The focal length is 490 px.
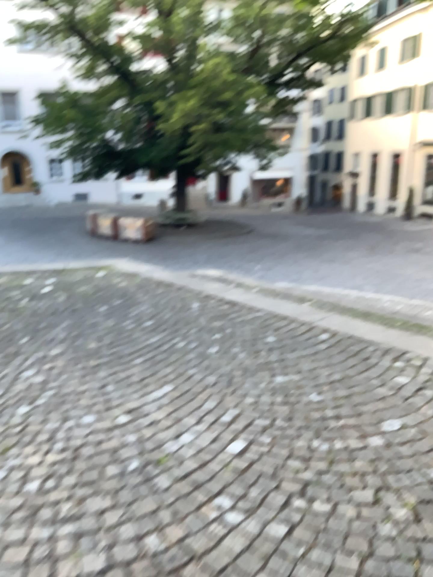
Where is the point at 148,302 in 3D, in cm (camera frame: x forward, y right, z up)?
(452, -62, -18)

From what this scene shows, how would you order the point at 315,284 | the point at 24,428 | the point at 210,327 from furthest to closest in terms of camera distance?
the point at 315,284
the point at 210,327
the point at 24,428

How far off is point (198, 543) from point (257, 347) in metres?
1.89

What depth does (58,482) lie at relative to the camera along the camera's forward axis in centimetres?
202

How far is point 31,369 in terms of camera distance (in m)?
3.19

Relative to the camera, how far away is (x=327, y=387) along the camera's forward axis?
281 cm

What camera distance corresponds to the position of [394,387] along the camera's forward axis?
2.78 m

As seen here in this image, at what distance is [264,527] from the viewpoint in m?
1.72

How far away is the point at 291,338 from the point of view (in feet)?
11.8

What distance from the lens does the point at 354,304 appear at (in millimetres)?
4238

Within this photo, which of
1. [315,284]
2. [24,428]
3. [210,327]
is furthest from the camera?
[315,284]

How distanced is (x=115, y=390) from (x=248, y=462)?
1.06 metres

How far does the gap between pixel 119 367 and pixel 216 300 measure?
1.57 m

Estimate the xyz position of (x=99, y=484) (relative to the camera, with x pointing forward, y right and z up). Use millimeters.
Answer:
(1997, -477, -830)

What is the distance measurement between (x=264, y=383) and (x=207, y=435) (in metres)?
0.64

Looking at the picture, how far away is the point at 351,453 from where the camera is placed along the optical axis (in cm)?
216

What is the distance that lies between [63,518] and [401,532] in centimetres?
121

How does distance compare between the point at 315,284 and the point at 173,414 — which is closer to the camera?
the point at 173,414

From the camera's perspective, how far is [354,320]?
3.92 meters

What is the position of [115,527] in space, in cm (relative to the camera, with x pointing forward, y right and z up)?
(174, -36, -88)

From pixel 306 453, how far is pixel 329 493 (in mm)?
283

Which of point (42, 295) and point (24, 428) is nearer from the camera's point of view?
point (24, 428)
